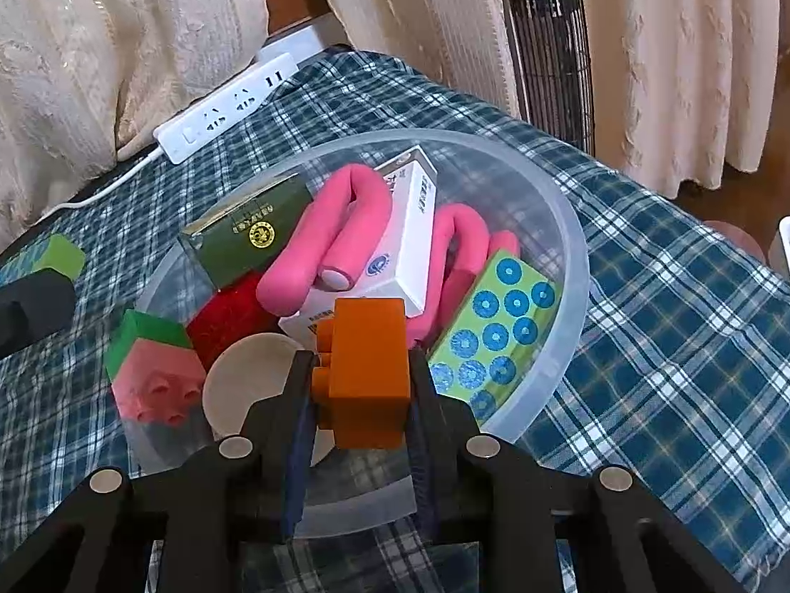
(1) Compare the depth of the white box at pixel column 415, row 218 and the orange brick at pixel column 365, row 372. Which is farther?
Solution: I'd go with the white box.
(2) Edge to edge, how wide is the orange brick at pixel column 365, row 372 (inches)?
Solution: Probably around 1.0 inches.
(3) Which of these is closer to the viewer: the red block or the tower fan?
Solution: I'd say the red block.
(4) Roughly how far is the tower fan at pixel column 547, row 32 from the red block at pixel column 229, row 318 in the actual scene (inches)?
Solution: About 21.0 inches.
(5) nearer the camera? the beige disc or the dark green box at pixel column 251, row 232
Solution: The beige disc.
